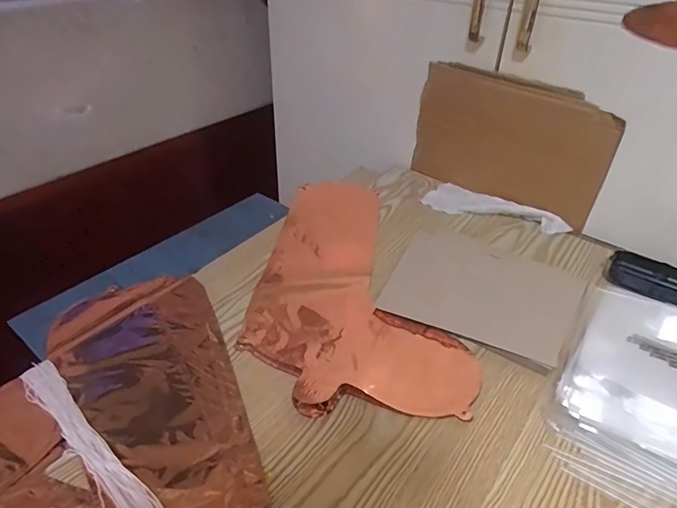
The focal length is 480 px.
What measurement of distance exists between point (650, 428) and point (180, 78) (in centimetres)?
113.9

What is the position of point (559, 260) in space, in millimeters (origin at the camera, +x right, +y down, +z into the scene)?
(293, 9, 648)

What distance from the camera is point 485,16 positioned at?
65.6 cm

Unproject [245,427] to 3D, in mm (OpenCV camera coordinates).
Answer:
(-84, 156, 428)

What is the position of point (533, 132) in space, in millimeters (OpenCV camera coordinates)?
(281, -176, 703)

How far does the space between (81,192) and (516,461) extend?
72.4 cm

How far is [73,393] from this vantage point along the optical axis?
44.7cm

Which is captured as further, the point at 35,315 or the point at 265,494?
the point at 35,315

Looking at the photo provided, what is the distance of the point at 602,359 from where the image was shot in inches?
19.55

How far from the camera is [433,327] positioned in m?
0.545

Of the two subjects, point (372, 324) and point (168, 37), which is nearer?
point (372, 324)

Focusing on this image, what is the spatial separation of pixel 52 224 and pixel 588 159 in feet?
2.611

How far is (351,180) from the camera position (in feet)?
2.670

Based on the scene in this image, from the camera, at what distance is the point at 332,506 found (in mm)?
375

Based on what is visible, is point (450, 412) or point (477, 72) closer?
point (450, 412)

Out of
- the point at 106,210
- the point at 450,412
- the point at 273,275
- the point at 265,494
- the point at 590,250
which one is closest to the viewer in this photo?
the point at 265,494

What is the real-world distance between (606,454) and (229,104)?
1.190 m

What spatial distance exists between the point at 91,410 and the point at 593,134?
0.666 m

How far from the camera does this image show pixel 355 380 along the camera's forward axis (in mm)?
467

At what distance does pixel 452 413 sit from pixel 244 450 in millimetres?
192

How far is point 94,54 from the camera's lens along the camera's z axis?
2.894 feet

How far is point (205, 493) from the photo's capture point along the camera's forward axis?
37.5 centimetres

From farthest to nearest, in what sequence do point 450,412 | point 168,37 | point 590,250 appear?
point 168,37 → point 590,250 → point 450,412
